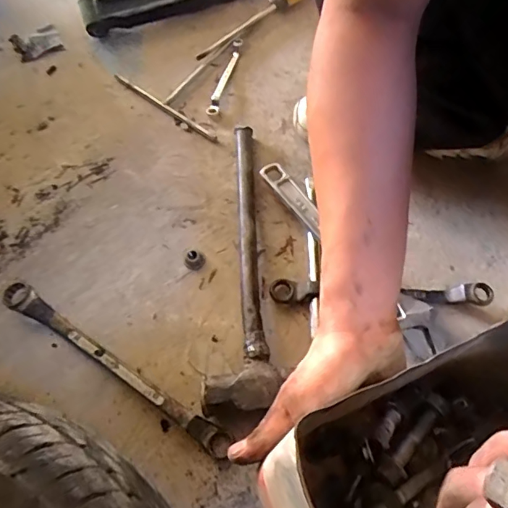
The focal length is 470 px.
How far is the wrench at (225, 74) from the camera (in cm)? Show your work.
Edges: (239, 39), (211, 116)
True size across the view: about 11.9 cm
Apparent size = sqrt((239 - 211)^2 + (116 - 39)^2) = 82 px
Distance from the camera = focal length * true size / apparent size = 470 * 11.9 / 82 = 68.2 cm
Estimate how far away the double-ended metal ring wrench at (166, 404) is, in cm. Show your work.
Edges: (5, 287), (227, 450)
True size across the view: about 29.1 cm
Apparent size = sqrt((227 - 5)^2 + (450 - 287)^2) = 275 px
Distance from the camera = focal length * true size / apparent size = 470 * 29.1 / 275 = 49.7 cm
